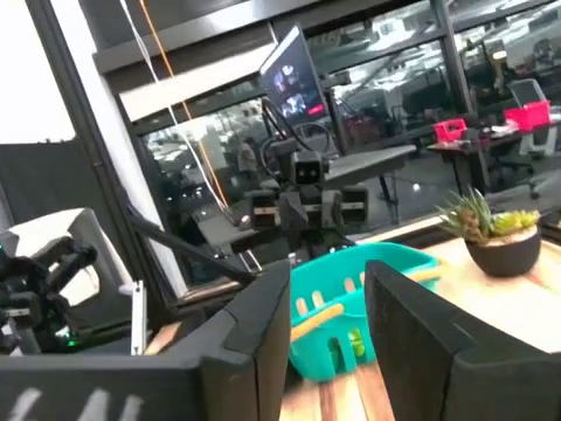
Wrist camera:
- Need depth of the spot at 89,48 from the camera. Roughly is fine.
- Around 3.68 m
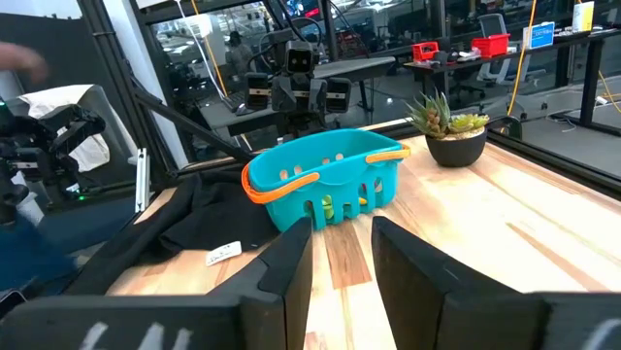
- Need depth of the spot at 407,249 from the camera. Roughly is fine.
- Around 0.08 m
